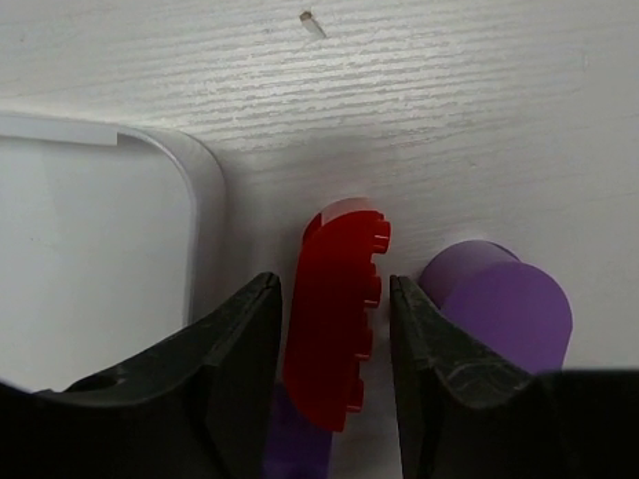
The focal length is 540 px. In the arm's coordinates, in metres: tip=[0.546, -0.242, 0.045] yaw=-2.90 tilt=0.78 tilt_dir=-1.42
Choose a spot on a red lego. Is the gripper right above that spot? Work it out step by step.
Red lego: at (338, 286)
Going straight down, the gripper lands at: (333, 287)
Offset right in the picture ≈ 0.001 m
Offset up in the picture ≈ 0.001 m
Picture right, in the arm's axes = (cos(yaw), sin(yaw)) = (cos(-2.90), sin(-2.90)) = (-0.971, -0.239)
Picture up, in the arm's axes = (-sin(yaw), cos(yaw)) = (0.239, -0.971)
Move = offset right * picture right + offset up * picture up = 0.001 * (-0.971, -0.239) + 0.001 * (0.239, -0.971) = (-0.001, -0.001) m
New position = tip + move = (0.546, -0.242) + (-0.001, -0.001) = (0.545, -0.243) m
Distance to move = sqrt((-0.001)^2 + (-0.001)^2) = 0.001 m
Lined up (within 0.02 m)? 0.001 < 0.02, so yes
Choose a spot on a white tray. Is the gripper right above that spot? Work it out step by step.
White tray: at (70, 231)
Going straight down, the gripper lands at: (333, 287)
Offset right in the picture ≈ -0.080 m
Offset up in the picture ≈ 0.013 m
Picture right, in the arm's axes = (cos(yaw), sin(yaw)) = (cos(-2.90), sin(-2.90)) = (-0.971, -0.239)
Picture up, in the arm's axes = (-sin(yaw), cos(yaw)) = (0.239, -0.971)
Move = offset right * picture right + offset up * picture up = -0.080 * (-0.971, -0.239) + 0.013 * (0.239, -0.971) = (0.081, 0.006) m
New position = tip + move = (0.546, -0.242) + (0.081, 0.006) = (0.627, -0.236) m
Distance to move = sqrt(0.081^2 + 0.006^2) = 0.081 m
Lined up (within 0.02 m)? 0.081 >= 0.02, so no
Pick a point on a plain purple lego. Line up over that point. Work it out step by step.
Plain purple lego: at (499, 297)
Going straight down, the gripper lands at: (333, 287)
Offset right in the picture ≈ 0.045 m
Offset up in the picture ≈ -0.003 m
Picture right, in the arm's axes = (cos(yaw), sin(yaw)) = (cos(-2.90), sin(-2.90)) = (-0.971, -0.239)
Picture up, in the arm's axes = (-sin(yaw), cos(yaw)) = (0.239, -0.971)
Move = offset right * picture right + offset up * picture up = 0.045 * (-0.971, -0.239) + (-0.003) * (0.239, -0.971) = (-0.044, -0.008) m
New position = tip + move = (0.546, -0.242) + (-0.044, -0.008) = (0.502, -0.250) m
Distance to move = sqrt((-0.044)^2 + (-0.008)^2) = 0.045 m
Lined up already (within 0.02 m)? 0.045 >= 0.02, so no
